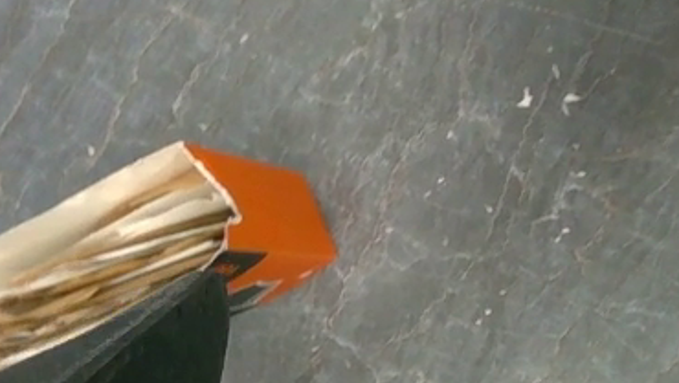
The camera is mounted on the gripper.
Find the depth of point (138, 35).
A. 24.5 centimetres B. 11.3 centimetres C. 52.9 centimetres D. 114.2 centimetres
C
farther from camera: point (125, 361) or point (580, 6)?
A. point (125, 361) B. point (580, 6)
B
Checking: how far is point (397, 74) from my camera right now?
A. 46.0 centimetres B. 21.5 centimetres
A
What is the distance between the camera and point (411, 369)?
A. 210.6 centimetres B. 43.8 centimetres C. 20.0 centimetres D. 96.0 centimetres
B
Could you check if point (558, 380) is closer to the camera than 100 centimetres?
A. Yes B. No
A
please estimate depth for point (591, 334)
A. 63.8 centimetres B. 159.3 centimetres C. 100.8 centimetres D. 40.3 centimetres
D
